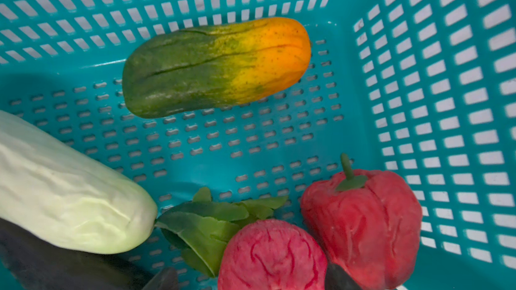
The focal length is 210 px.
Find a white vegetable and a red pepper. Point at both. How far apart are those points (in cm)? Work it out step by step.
White vegetable: pixel (21, 175), depth ≈ 10.8 cm
Red pepper: pixel (361, 211), depth ≈ 11.7 cm
Offset across the image ≈ 18.1 cm
Depth offset = 11.7 - 10.8 = 0.9 cm
Straight-line distance = √(offset across the image² + depth offset²) = √(18.1² + 0.9²) = 18.1 cm
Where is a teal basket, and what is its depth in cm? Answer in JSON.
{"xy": [421, 92], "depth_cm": 13.5}
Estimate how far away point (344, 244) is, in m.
0.118
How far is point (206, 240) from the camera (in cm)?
14.0
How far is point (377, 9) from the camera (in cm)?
15.0
